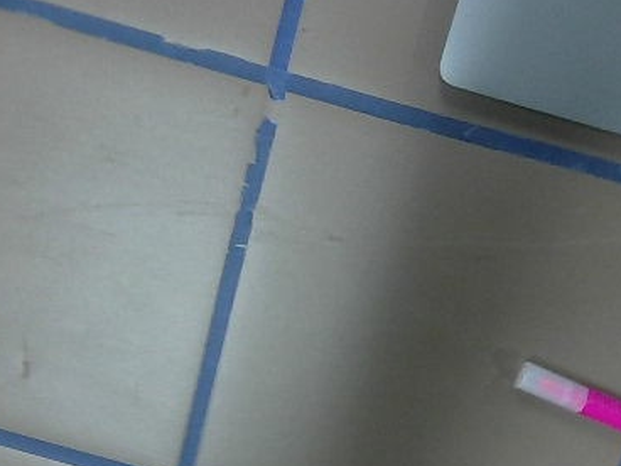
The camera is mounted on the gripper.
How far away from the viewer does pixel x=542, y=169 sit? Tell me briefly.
It's 16.2 inches away.
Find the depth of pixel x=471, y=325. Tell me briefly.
I'd say 16.8 inches.
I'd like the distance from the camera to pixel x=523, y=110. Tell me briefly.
Approximately 16.1 inches.
